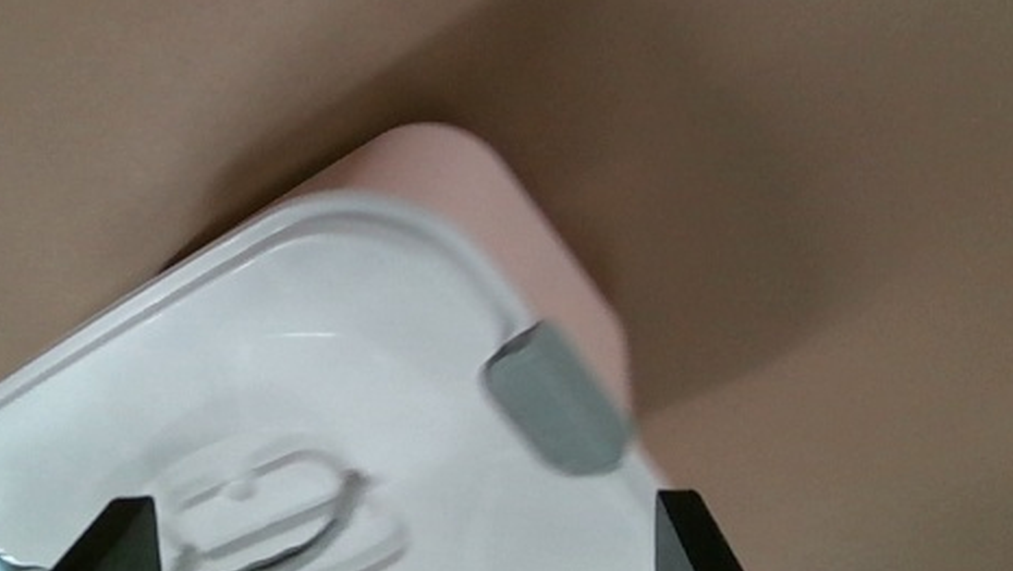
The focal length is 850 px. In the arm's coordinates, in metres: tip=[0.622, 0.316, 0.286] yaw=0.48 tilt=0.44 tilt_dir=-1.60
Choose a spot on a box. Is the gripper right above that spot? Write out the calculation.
Box: at (327, 373)
Going straight down, the gripper lands at: (566, 46)
Gap right in the image ≈ -0.073 m
Gap up in the image ≈ -0.088 m
Image right, in the arm's axes = (cos(yaw), sin(yaw)) = (cos(0.48), sin(0.48)) = (0.887, 0.462)
Image up, in the arm's axes = (-sin(yaw), cos(yaw)) = (-0.462, 0.887)
Move = gap right * image right + gap up * image up = -0.073 * (0.887, 0.462) + (-0.088) * (-0.462, 0.887) = (-0.024, -0.112) m
Goal = tip + move = (0.622, 0.316) + (-0.024, -0.112) = (0.598, 0.204) m
Distance to move = sqrt((-0.024)^2 + (-0.112)^2) = 0.115 m
Lined up (within 0.02 m)? 0.115 >= 0.02, so no
